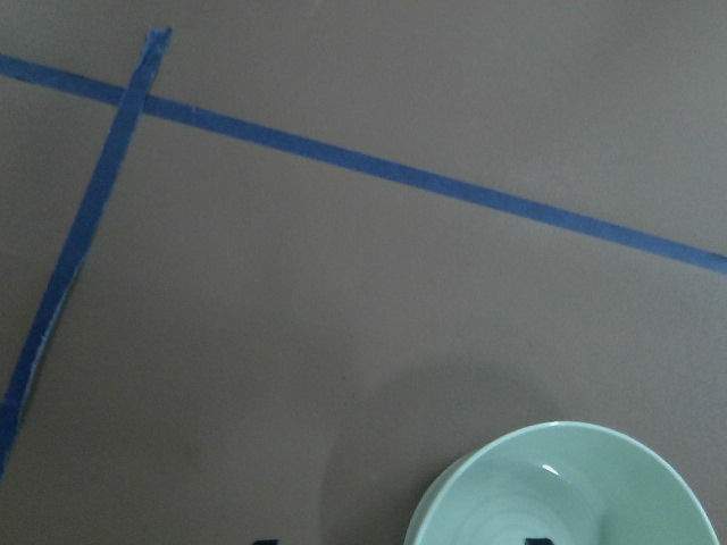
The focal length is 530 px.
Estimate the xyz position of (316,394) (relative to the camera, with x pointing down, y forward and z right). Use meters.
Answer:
(0.049, 0.219, -0.020)

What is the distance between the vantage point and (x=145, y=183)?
226 millimetres

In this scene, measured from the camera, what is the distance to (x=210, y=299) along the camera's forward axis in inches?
8.68

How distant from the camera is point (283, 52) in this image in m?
0.253

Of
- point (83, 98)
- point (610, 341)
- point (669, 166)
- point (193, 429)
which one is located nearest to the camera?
point (193, 429)

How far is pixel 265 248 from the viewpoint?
0.754 ft

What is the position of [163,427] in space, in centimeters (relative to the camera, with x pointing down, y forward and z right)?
(5.9, 20.6, -7.8)

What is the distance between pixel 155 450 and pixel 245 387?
4.1 cm

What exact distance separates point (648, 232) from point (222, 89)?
0.221 metres

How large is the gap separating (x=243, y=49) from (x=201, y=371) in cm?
15.1

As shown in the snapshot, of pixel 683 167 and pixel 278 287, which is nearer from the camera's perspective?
pixel 278 287

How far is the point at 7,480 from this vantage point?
19.2 centimetres

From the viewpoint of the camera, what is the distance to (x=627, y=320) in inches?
10.03

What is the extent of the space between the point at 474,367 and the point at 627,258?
0.328 feet

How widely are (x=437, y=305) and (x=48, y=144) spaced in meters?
0.181

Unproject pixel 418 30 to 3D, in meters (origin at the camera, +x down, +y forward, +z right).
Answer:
(-0.126, 0.271, 0.028)

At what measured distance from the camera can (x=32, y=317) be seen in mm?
206

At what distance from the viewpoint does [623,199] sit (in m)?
0.270

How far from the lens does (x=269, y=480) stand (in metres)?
0.209

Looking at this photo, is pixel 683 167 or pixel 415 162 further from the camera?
pixel 683 167

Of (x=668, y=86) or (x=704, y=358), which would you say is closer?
(x=704, y=358)

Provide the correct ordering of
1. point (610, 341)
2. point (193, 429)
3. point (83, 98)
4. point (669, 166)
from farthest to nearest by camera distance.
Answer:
point (669, 166)
point (610, 341)
point (83, 98)
point (193, 429)

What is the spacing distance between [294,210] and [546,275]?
0.403ft
